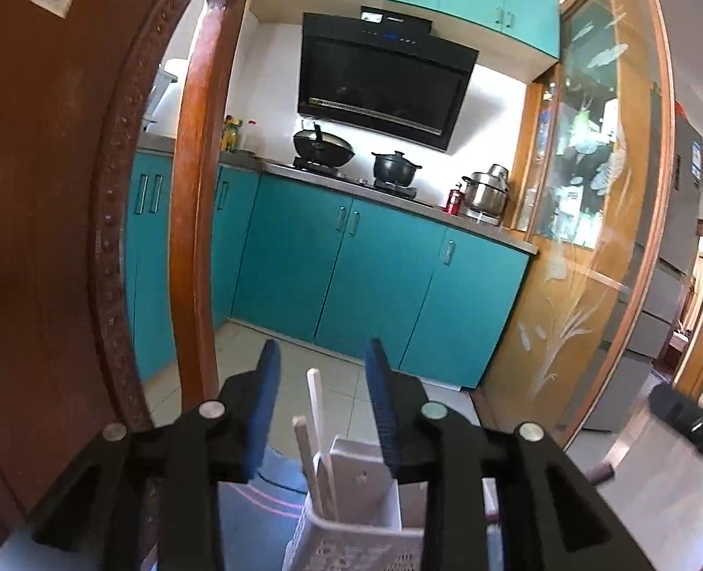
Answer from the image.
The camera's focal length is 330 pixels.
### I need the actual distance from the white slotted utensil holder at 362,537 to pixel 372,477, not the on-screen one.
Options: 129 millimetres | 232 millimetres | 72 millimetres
72 millimetres

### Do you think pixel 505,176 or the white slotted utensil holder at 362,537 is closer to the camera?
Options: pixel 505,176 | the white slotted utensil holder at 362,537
the white slotted utensil holder at 362,537

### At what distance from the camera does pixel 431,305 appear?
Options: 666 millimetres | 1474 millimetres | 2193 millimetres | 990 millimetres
1474 millimetres

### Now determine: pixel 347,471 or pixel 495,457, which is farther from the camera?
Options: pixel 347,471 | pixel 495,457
pixel 347,471

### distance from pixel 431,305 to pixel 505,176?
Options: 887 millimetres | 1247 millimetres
887 millimetres

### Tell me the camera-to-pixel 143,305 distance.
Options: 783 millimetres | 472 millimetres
783 millimetres

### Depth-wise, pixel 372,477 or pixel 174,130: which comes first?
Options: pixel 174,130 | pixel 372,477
pixel 372,477

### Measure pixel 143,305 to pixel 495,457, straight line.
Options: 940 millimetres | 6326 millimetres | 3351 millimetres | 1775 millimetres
940 millimetres

